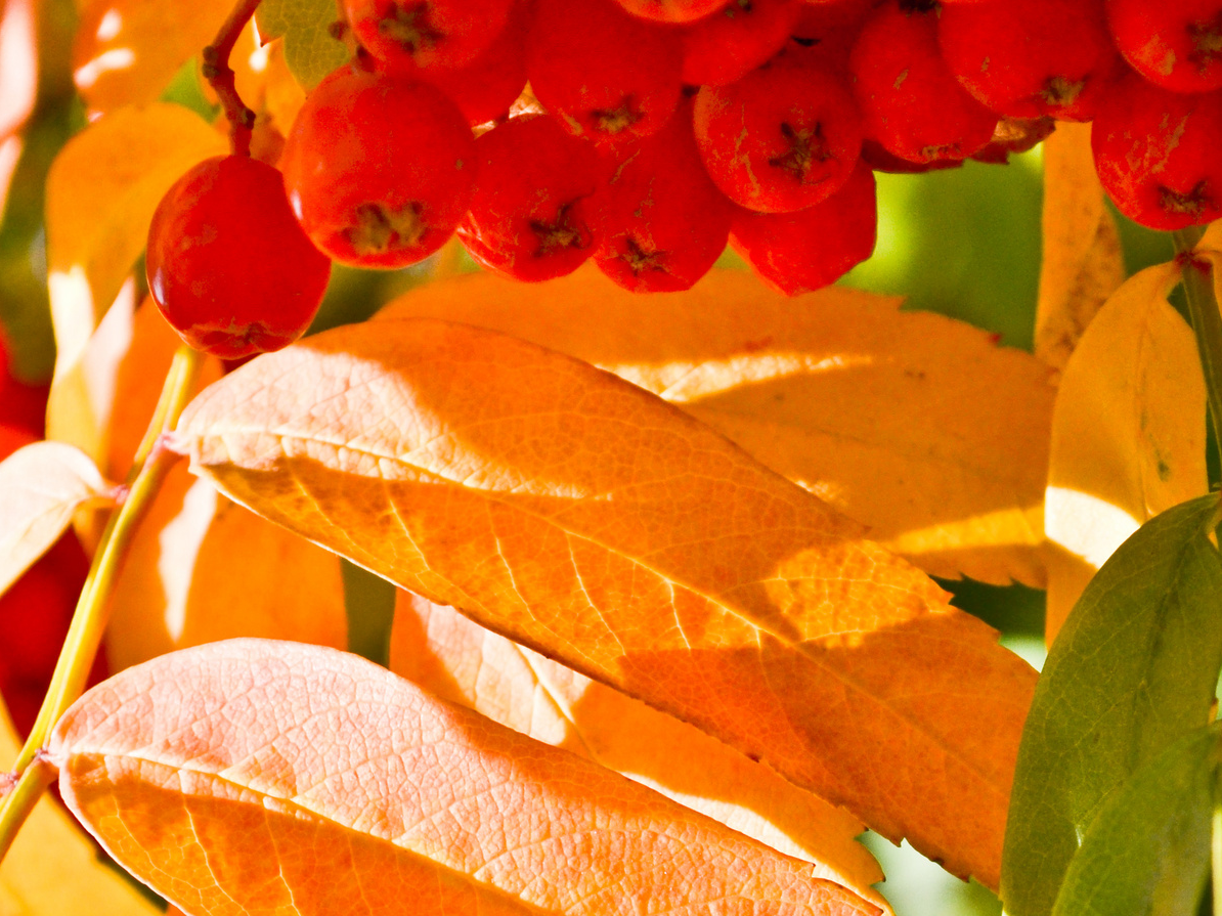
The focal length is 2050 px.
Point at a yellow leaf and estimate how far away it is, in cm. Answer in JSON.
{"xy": [634, 561], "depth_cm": 11.0}
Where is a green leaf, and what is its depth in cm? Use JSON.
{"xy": [303, 20], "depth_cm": 11.5}
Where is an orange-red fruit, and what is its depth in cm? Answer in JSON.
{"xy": [232, 260], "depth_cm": 9.6}
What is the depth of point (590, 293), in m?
0.131
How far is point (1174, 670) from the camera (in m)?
0.099
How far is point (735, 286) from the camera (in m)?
0.131
